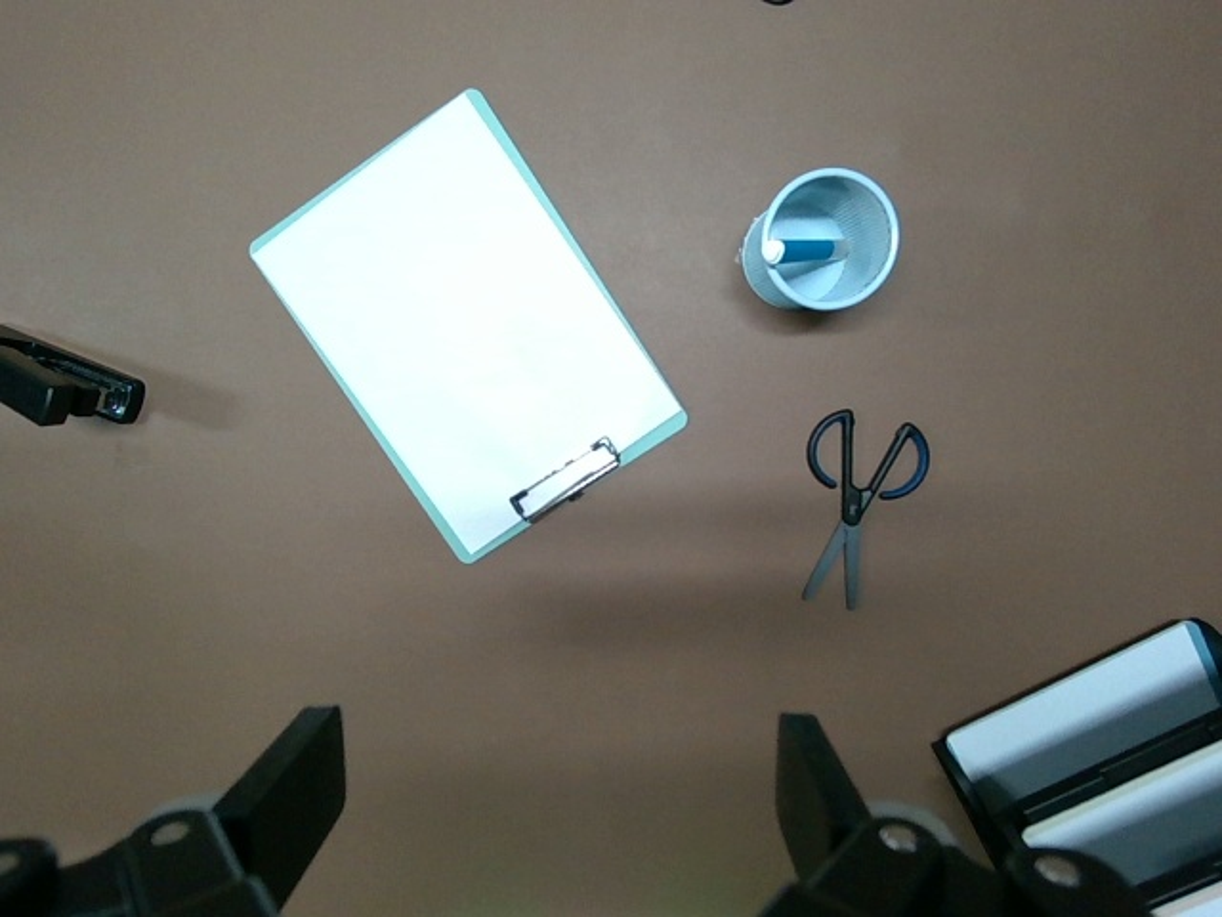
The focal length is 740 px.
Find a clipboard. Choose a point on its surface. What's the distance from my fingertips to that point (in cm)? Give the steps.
Where the fingertips would meet: pixel (566, 731), depth ≈ 16.4 cm
Clipboard: pixel (434, 277), depth ≈ 58.5 cm
Forward = object depth − fingertip depth = 58.5 − 16.4 = 42.1 cm
Right of the fingertips ≈ -13.3 cm
Down from the fingertips ≈ -20.5 cm
Straight-line distance = √(forward² + right² + down²) = √(42.1² + (-13.3)² + (-20.5)²) = 48.7 cm
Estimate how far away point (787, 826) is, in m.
0.139
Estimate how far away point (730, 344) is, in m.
0.587
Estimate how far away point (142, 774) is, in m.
0.651
